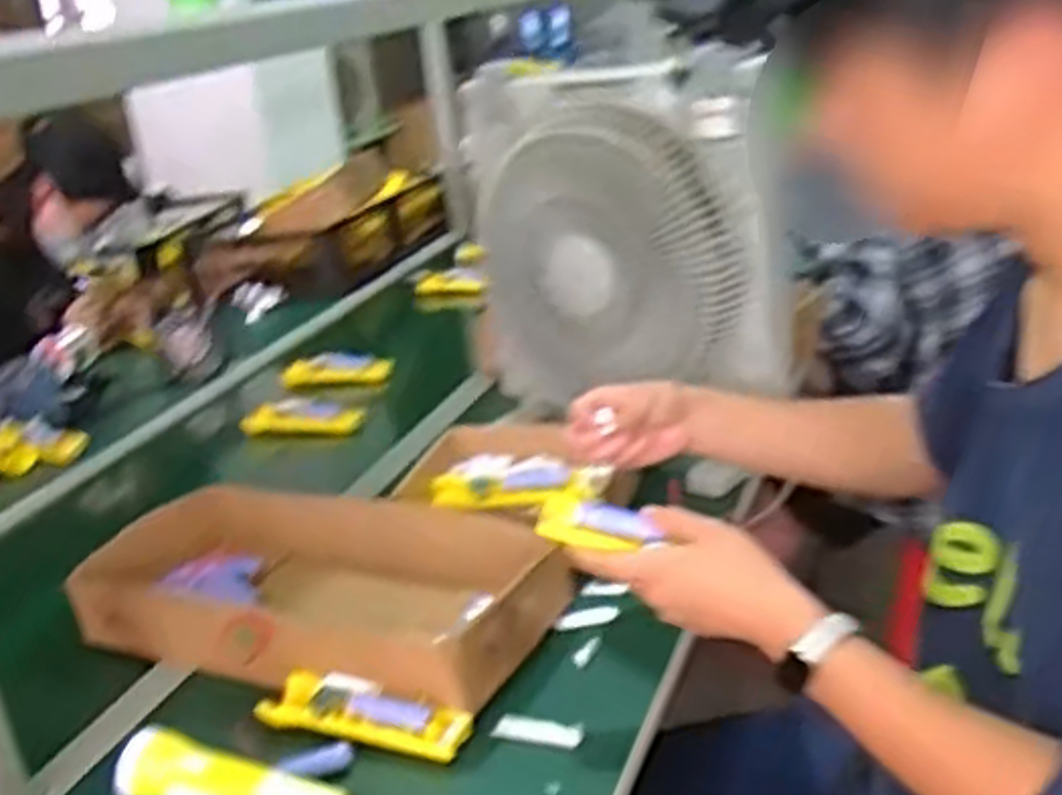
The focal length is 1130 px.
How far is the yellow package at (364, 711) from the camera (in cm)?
86.3
